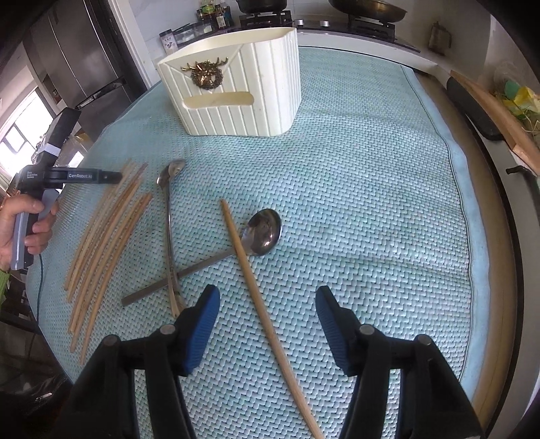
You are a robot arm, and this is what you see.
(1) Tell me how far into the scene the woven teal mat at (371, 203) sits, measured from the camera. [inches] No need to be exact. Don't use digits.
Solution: seven inches
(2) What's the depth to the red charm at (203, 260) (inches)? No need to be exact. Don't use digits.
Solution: not in this picture
